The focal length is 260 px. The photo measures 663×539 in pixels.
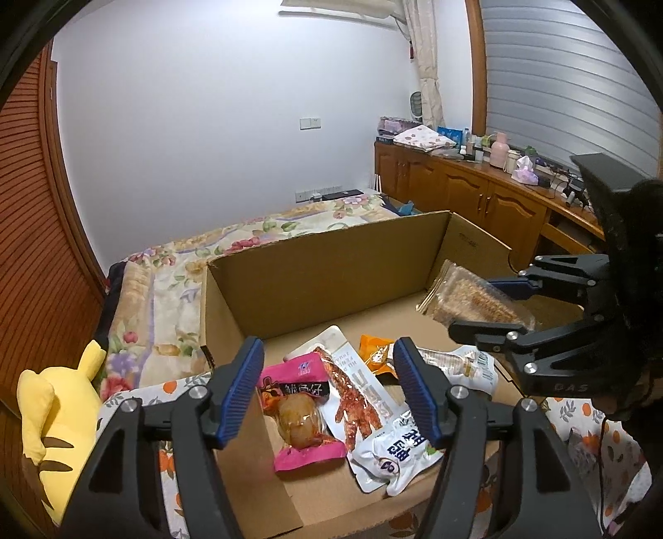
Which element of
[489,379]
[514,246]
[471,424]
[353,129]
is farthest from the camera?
[353,129]

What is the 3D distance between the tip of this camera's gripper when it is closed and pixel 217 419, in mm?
75

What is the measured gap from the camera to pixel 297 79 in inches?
57.22

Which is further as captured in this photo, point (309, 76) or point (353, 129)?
point (353, 129)

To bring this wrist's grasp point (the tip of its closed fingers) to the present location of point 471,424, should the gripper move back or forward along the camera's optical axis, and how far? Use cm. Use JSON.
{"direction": "back", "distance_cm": 7.3}

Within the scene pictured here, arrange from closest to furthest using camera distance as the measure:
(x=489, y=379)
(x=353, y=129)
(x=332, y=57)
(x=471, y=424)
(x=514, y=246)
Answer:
(x=471, y=424) < (x=489, y=379) < (x=514, y=246) < (x=332, y=57) < (x=353, y=129)

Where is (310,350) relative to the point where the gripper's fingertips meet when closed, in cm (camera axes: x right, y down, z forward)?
(-2.0, 4.5, 13.3)

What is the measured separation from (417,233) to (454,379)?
17.9 centimetres

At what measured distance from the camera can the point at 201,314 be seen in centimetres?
17.0

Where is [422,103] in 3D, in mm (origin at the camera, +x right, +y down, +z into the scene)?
(725, -1354, 1572)

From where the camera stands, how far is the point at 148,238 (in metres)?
1.599

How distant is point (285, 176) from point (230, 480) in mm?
2010

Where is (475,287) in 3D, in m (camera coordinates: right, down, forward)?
(0.110, 0.009, 0.170)

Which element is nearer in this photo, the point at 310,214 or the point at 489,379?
the point at 489,379

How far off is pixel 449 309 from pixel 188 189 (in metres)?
1.915

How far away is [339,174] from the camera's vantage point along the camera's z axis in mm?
2065

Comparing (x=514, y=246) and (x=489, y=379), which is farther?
(x=514, y=246)

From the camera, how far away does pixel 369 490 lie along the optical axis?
0.155 metres

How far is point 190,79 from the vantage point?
112.9 cm

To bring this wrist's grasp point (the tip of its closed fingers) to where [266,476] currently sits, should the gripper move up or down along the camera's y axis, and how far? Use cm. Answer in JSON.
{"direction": "down", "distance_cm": 10.9}

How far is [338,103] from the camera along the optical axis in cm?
168.1

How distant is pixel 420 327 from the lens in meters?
0.310

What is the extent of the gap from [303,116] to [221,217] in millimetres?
1000

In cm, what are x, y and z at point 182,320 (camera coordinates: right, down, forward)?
(-45.8, 13.9, 69.2)

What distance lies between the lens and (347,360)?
0.243 m

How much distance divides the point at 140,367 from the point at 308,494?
559mm

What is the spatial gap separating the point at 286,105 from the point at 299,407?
1933 mm
